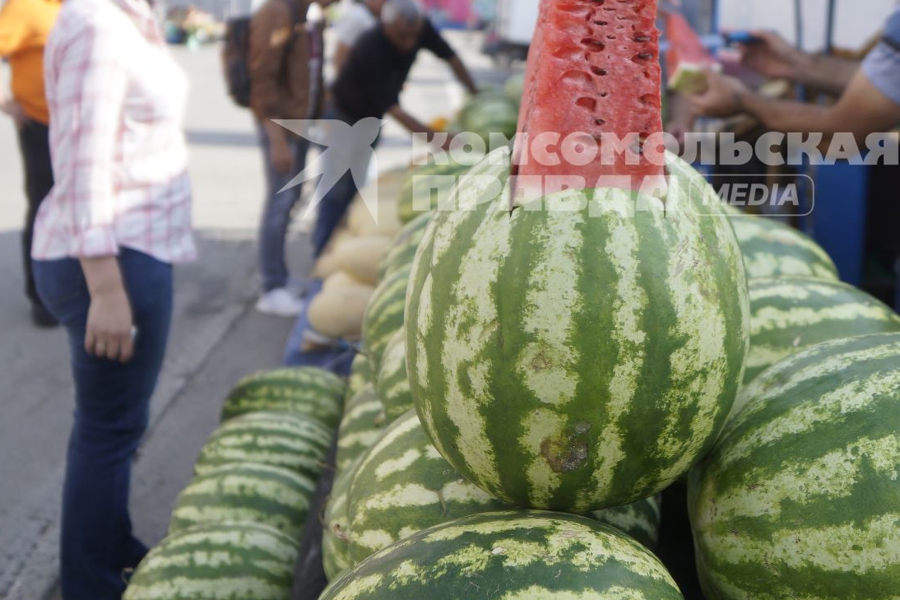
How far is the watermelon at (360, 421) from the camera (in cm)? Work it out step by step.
Opposite edges: (376, 392), (337, 471)
Real span ≈ 20.1 cm
Span in pixels = √((376 − 337)² + (471 − 392)²) = 88 px
Focal length ≈ 910 px
Depth = focal length × real span ÷ span in pixels = 910 × 20.1 ÷ 88 = 207.9 cm
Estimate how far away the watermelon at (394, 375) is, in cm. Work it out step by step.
Opposite edges: (401, 328), (388, 423)
Real span ≈ 19.7 cm
Span in pixels = √((401 − 388)² + (423 − 328)²) = 96 px
Depth = focal length × real span ÷ span in pixels = 910 × 19.7 ÷ 96 = 186.7 cm
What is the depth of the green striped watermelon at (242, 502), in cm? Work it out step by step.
Opposite edges: (178, 495), (312, 505)
Real span ≈ 34.3 cm
Span in pixels = √((312 − 178)² + (505 − 495)²) = 134 px
Depth = focal length × real span ÷ span in pixels = 910 × 34.3 ÷ 134 = 232.9 cm
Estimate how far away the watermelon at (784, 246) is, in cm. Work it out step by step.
Opposite edges: (731, 216), (838, 278)
Real span ≈ 28.4 cm
Span in pixels = √((838 − 731)² + (278 − 216)²) = 124 px
Depth = focal length × real span ÷ span in pixels = 910 × 28.4 ÷ 124 = 208.4 cm
